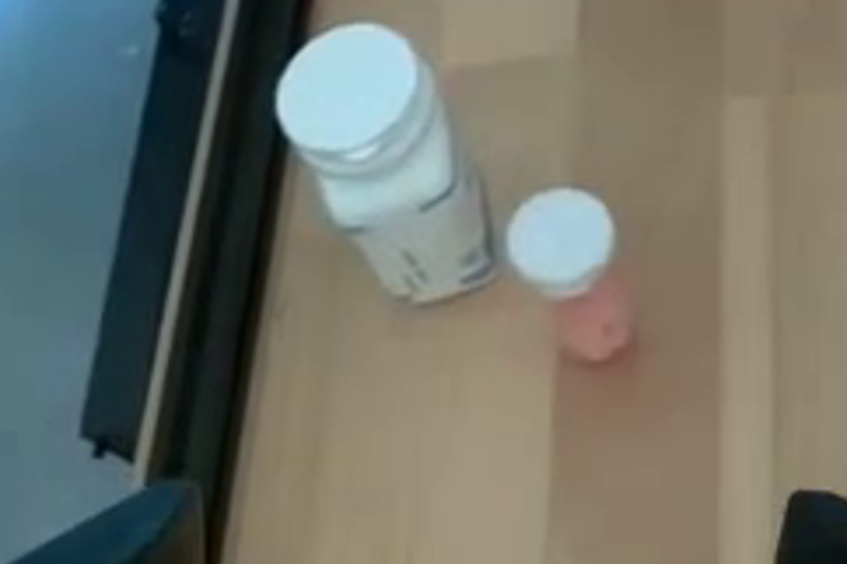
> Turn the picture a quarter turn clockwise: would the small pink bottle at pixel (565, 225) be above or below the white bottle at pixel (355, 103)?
Below.
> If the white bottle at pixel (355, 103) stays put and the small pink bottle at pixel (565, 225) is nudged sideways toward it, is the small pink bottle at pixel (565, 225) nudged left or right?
Left.
